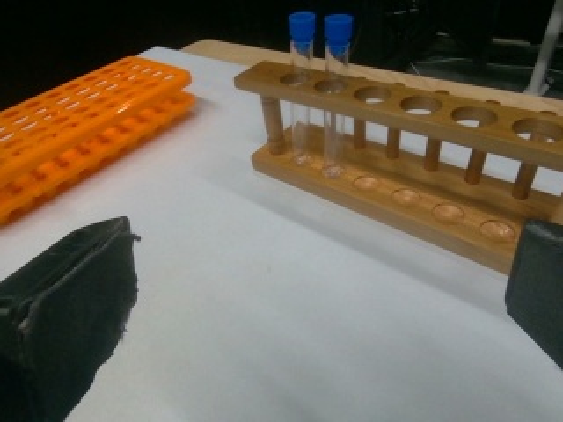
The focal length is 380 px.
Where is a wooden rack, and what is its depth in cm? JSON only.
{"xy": [461, 208], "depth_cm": 24.9}
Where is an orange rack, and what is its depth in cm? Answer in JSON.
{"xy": [34, 148], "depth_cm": 32.4}
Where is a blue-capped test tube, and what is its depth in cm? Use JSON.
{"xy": [340, 21], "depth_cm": 22.0}
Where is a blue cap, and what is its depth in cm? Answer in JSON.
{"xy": [301, 18], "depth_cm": 23.7}
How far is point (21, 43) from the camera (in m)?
0.965
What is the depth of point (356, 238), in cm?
26.2
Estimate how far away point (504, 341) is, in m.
0.195
